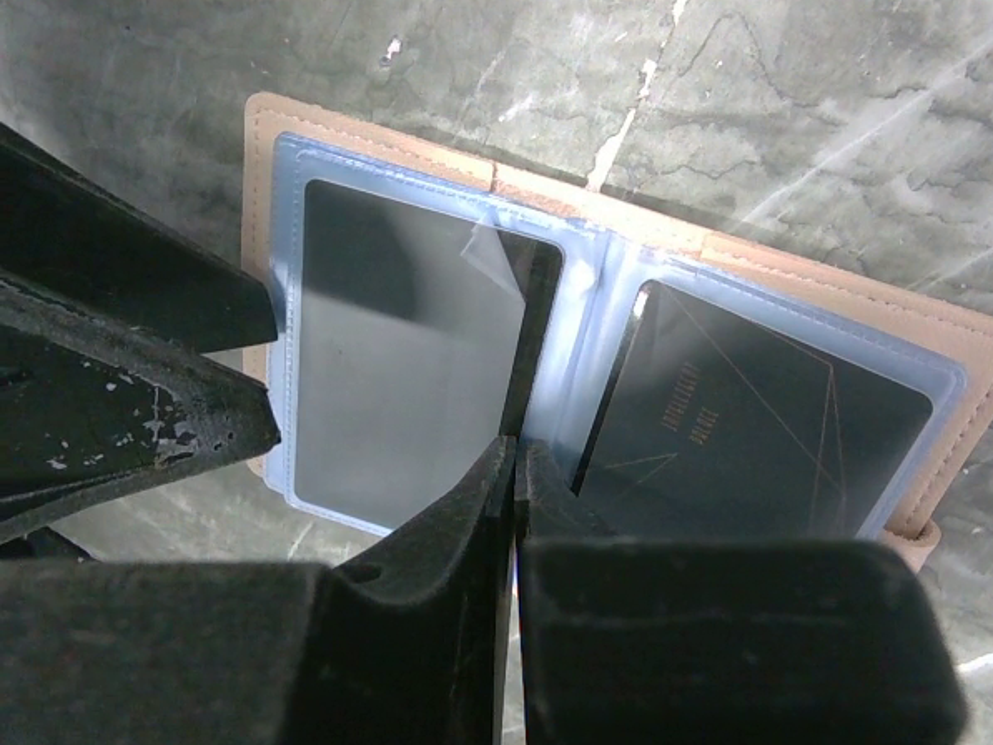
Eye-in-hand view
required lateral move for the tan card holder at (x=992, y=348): right
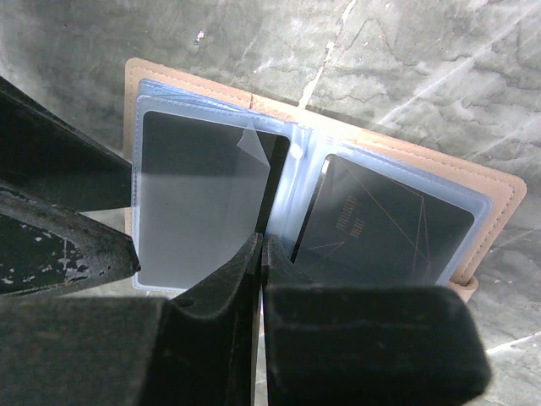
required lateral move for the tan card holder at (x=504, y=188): right
